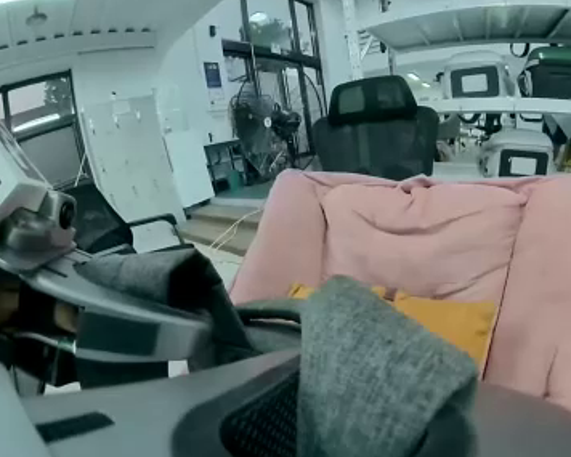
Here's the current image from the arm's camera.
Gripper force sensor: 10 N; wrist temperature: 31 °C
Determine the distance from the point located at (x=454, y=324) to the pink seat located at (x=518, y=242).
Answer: 0.6 feet
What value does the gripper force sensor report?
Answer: 10 N
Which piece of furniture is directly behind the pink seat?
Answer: A black mesh office chair is behind the pink seat.
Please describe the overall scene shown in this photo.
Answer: The photo shows an indoor room with white walls, seen from behind robotic or gripper equipment with grey fabric draped near it. A pink upholstered seat with a yellow-orange item on it stands in front, with a black mesh office chair behind it. In the background there are a large fan, tall dark-framed windows and shelves holding bulky items.
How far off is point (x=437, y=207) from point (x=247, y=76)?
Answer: 17.5 feet
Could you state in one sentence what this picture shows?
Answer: The picture shows a pink padded seat in a workshop-like room, viewed past grey fabric and mechanical equipment in the foreground.
